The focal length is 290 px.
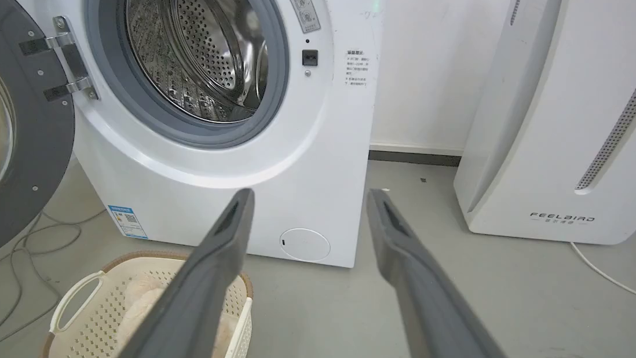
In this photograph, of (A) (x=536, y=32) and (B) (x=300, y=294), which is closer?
(A) (x=536, y=32)

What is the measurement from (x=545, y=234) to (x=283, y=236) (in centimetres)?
65.5

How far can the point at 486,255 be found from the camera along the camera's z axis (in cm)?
72.1

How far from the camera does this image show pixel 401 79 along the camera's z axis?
0.876 meters

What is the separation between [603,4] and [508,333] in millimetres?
591

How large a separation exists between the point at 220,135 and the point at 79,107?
27.4 centimetres

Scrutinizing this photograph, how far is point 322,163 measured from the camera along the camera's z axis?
493 millimetres

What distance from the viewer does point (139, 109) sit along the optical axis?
0.507 meters

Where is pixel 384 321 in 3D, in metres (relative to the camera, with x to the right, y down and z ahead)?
(0.135, 0.292, 0.588)

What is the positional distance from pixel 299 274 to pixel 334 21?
1.756 ft

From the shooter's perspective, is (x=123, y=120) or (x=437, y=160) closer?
(x=123, y=120)

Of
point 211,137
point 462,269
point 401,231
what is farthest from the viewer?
point 462,269

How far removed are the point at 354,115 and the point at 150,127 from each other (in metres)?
0.386

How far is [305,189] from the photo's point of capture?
53.3 cm

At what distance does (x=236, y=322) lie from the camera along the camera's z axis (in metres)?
0.492

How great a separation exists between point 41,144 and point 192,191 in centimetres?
25.5

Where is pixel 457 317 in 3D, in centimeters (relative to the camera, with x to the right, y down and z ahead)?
(3.2, 3.2, 6.6)

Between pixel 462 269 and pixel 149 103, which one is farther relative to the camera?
pixel 462 269

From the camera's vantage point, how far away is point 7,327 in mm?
556

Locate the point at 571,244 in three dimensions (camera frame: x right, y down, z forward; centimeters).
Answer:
(65.1, 16.7, 73.8)

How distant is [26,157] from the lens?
41.5cm

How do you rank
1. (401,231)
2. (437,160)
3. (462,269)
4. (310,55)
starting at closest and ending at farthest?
(401,231) < (310,55) < (462,269) < (437,160)

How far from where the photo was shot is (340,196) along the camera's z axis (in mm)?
530
